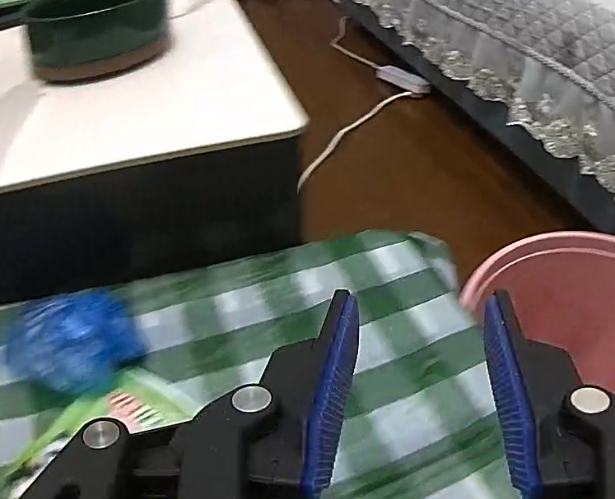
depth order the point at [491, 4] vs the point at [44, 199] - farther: The point at [491, 4].
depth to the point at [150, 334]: 323 mm.
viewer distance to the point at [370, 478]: 247 mm.
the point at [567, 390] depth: 81 mm.
